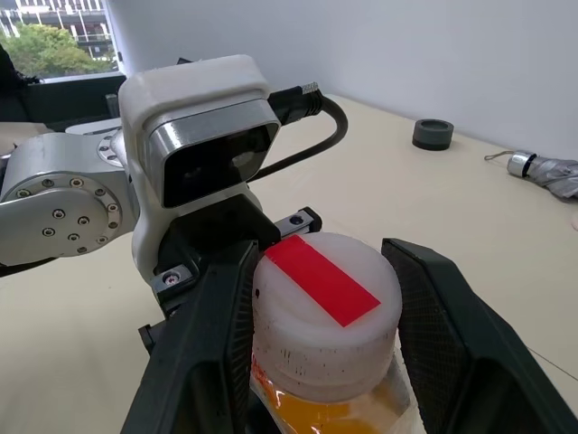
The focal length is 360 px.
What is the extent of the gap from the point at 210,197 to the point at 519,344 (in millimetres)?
131

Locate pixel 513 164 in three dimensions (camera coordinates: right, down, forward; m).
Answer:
(0.335, -0.079, 0.518)

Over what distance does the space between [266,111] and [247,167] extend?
3.3 cm

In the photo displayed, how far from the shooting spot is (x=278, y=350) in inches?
3.41

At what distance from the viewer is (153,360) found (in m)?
0.064

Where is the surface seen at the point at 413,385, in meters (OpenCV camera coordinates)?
(0.028, 0.037, 0.078)

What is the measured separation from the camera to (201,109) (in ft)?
0.385

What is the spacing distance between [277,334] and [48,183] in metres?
0.169

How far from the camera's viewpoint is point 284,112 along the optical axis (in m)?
0.159

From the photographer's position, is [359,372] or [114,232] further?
[114,232]

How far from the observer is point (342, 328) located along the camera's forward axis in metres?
0.082

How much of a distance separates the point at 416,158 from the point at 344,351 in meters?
0.558

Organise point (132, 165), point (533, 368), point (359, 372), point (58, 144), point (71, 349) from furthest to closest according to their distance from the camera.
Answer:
point (71, 349), point (58, 144), point (132, 165), point (359, 372), point (533, 368)

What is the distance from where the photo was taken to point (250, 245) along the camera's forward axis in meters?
0.093

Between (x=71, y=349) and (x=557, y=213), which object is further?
(x=557, y=213)

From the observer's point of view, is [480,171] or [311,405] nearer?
[311,405]

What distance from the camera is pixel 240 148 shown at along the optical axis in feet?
0.435

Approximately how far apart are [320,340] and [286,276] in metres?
0.020

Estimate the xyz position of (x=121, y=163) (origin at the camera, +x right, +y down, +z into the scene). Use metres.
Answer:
(-0.095, -0.032, 0.204)

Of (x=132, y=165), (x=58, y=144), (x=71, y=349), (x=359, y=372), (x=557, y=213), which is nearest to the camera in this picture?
(x=359, y=372)

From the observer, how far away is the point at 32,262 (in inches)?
8.15

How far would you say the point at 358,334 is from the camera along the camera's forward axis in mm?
81
